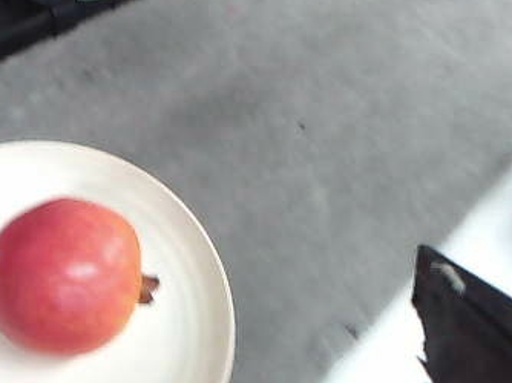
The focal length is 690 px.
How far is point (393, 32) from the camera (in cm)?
64.8
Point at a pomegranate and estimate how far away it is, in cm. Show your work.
Position in the image: (65, 282)
Edge pixels: (32, 210), (97, 347)
Apparent size = √((97 - 32)² + (347 - 210)²) = 152 px
Physical size ≈ 7.5 cm
Depth = focal length · physical size / apparent size = 690 · 7.5 / 152 = 34.0 cm
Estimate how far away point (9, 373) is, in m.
0.362
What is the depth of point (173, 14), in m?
0.591
